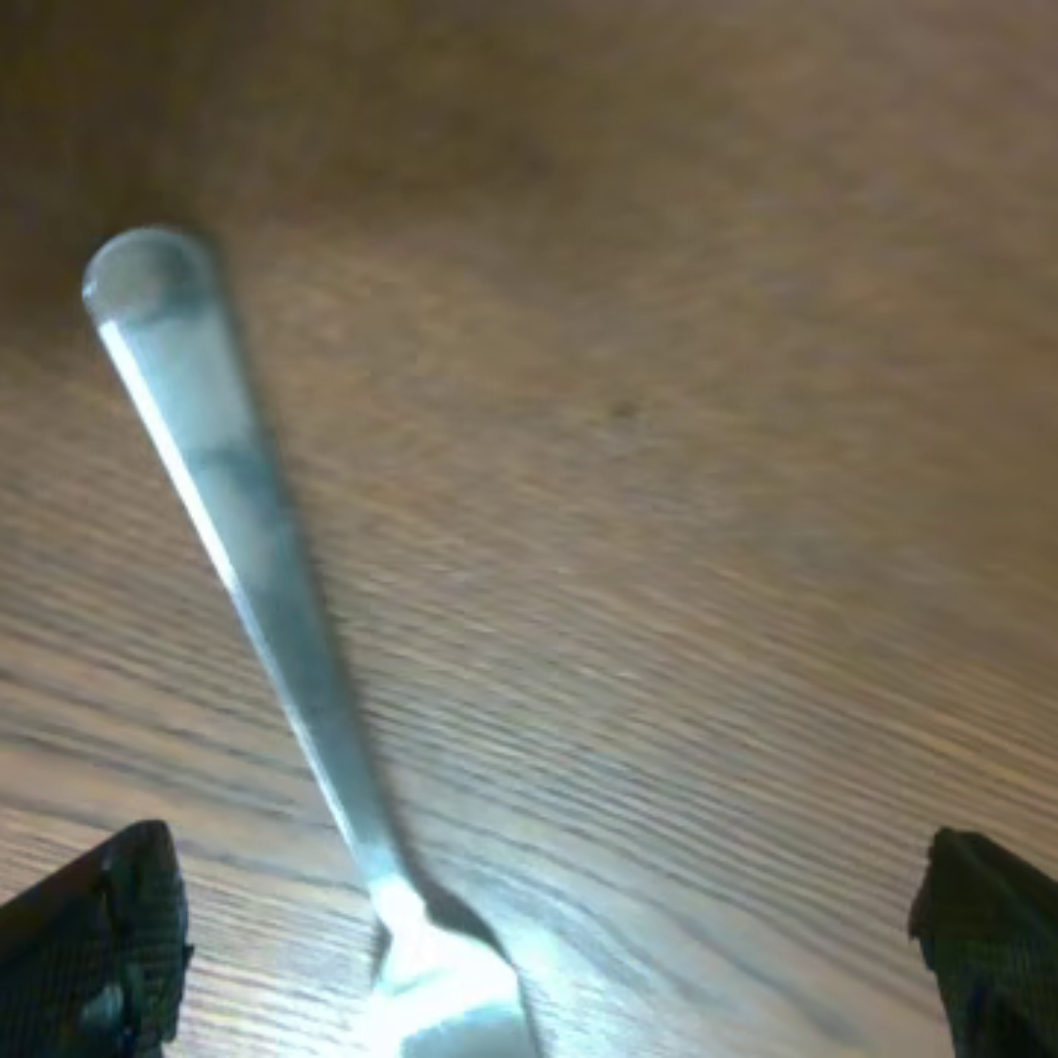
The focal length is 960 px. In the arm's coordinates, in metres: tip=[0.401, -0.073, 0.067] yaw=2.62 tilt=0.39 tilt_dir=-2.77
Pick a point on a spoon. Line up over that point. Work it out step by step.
Spoon: at (445, 997)
Where the gripper would land: (443, 674)
Offset right in the picture ≈ 0.000 m
Offset up in the picture ≈ -0.061 m
Picture right, in the arm's axes = (cos(yaw), sin(yaw)) = (cos(2.62), sin(2.62)) = (-0.867, 0.498)
Picture up, in the arm's axes = (-sin(yaw), cos(yaw)) = (-0.498, -0.867)
Move = offset right · picture right + offset up · picture up = 0.000 · (-0.867, 0.498) + (-0.061) · (-0.498, -0.867) = (0.030, 0.053) m
Target = tip + move = (0.401, -0.073) + (0.030, 0.053) = (0.431, -0.020) m
Length of the move = √(0.030² + 0.053²) = 0.061 m
Lined up to begin with (within 0.02 m)? 0.061 ≥ 0.02, so no
